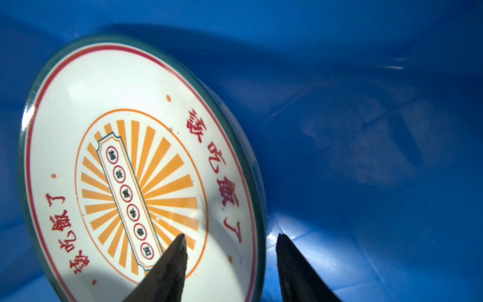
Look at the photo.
Prompt: move needed by the fingertips to reach the bright blue plastic bin at (x=348, y=84), gripper frame
No need to be exact. Tell me briefly.
Response: Estimate: 62 millimetres right, 75 millimetres up and 32 millimetres forward.

